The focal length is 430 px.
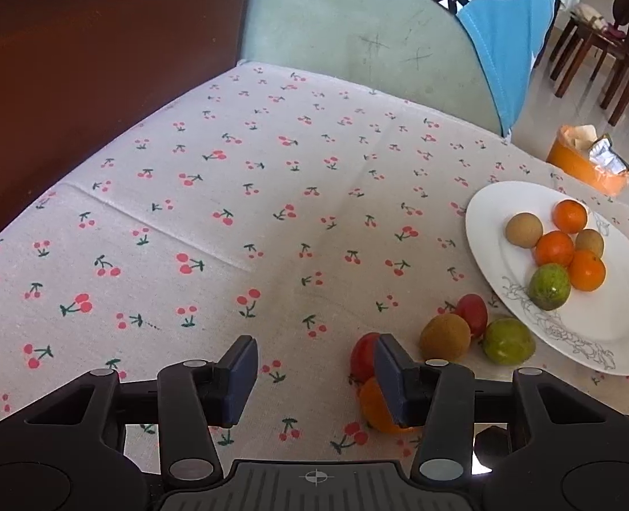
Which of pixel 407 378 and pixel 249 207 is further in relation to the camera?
pixel 249 207

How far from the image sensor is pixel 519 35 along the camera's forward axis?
1.137 ft

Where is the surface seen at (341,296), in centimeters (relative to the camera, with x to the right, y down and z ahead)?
(1.5, 2.3, 24.0)

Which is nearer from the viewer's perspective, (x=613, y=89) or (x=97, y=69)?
(x=97, y=69)

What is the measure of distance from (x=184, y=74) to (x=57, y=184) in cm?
17.5

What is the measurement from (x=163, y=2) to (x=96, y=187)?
0.164m

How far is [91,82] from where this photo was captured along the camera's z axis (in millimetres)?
258

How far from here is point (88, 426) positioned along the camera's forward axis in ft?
0.225

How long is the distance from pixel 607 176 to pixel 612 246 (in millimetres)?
490

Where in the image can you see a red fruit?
(364, 356)

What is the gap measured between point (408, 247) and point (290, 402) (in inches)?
5.50

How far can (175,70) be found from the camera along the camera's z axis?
0.349m

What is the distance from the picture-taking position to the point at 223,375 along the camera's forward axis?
105 mm

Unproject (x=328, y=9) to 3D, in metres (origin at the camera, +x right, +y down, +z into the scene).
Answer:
(0.015, -0.261, 0.400)

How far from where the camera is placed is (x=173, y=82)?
1.159 ft

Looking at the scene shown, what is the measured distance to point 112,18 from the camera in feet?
0.806

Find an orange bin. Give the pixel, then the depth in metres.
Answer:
(583, 162), 0.704 metres

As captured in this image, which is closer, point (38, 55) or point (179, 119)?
point (38, 55)

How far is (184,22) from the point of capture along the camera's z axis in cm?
32.7
